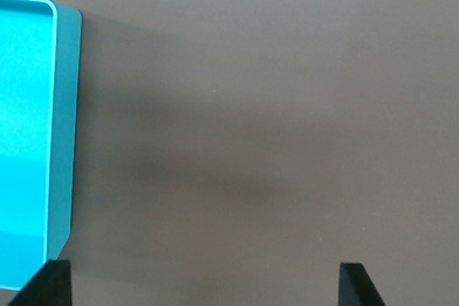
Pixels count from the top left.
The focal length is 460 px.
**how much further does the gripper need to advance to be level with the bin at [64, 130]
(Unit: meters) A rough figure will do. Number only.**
0.36

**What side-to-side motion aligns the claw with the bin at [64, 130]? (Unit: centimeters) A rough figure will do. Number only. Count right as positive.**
-19

